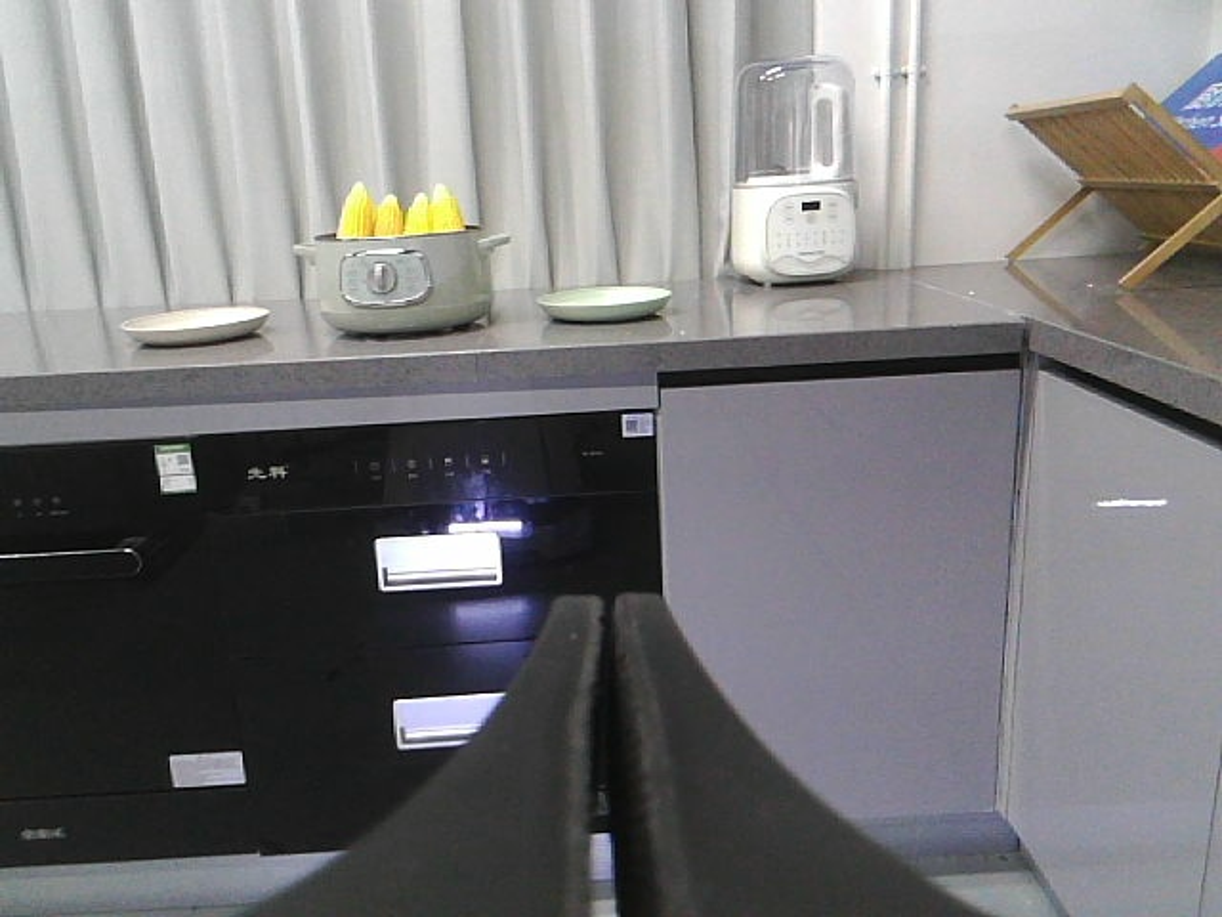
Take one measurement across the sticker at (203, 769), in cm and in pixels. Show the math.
Actual span ~ 9.8 cm
Endpoints: (171, 772), (243, 767)
Apparent span = sqrt((243 - 171)**2 + (772 - 767)**2) = 72 px
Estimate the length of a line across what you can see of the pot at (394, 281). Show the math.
Actual span ~ 22.8 cm
Endpoints: (317, 286), (489, 277)
Apparent span = sqrt((489 - 317)**2 + (286 - 277)**2) = 172 px
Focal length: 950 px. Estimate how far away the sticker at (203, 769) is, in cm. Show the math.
Distance from the camera = focal length * actual span / apparent span = 950 * 9.8 / 72 = 129.3 cm
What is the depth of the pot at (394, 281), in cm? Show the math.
Distance from the camera = focal length * actual span / apparent span = 950 * 22.8 / 172 = 125.9 cm
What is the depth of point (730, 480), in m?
1.220
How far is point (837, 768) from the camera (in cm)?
135.0
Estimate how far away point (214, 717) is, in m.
1.296
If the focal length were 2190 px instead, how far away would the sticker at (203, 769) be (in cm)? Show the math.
Distance from the camera = focal length * actual span / apparent span = 2190 * 9.8 / 72 = 298.1 cm
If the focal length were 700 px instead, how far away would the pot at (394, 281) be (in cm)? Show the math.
Distance from the camera = focal length * actual span / apparent span = 700 * 22.8 / 172 = 92.8 cm
